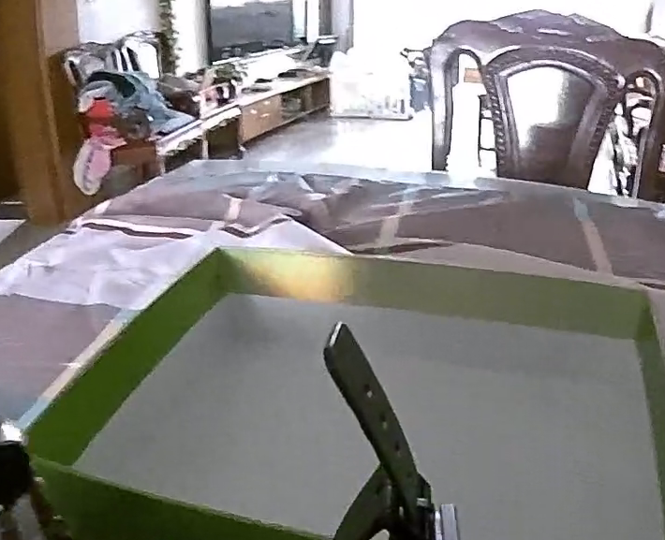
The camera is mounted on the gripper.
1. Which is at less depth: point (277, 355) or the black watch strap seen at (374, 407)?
the black watch strap seen at (374, 407)
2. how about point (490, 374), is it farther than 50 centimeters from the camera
no
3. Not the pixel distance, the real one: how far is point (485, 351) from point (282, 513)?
14.8 centimeters
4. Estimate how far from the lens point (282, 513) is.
25.8 centimeters
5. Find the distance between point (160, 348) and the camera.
32.8 centimeters
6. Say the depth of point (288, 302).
37.9 centimeters
